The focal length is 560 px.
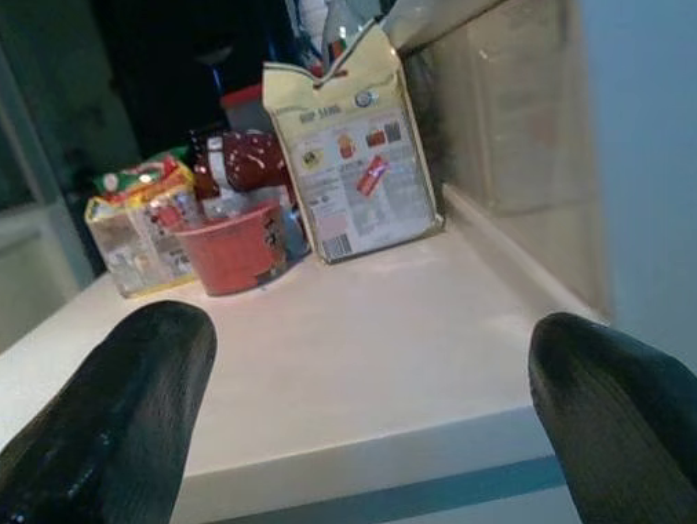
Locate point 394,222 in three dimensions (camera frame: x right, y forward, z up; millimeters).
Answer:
(49, 602, 41)

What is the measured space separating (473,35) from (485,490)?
30.0 cm

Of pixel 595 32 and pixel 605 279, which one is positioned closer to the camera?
pixel 595 32

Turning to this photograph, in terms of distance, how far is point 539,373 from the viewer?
99mm

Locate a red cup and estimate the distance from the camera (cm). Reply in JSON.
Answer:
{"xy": [230, 247], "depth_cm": 58.8}

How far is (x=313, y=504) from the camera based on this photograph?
31.2cm

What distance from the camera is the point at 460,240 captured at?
565 millimetres

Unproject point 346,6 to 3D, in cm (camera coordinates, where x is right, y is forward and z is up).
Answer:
(-0.3, 76.9, 34.4)

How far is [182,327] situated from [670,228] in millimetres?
240

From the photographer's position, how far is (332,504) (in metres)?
0.314

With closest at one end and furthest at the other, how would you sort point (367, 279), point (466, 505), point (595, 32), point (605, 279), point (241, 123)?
point (595, 32)
point (605, 279)
point (466, 505)
point (367, 279)
point (241, 123)

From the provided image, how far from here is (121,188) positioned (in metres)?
0.750

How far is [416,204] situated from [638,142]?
0.357m

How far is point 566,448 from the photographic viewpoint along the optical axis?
88 millimetres

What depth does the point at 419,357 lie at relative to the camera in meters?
0.365

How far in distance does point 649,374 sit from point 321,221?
1.755 ft

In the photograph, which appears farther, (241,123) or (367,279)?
(241,123)

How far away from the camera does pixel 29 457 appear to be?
0.059 metres
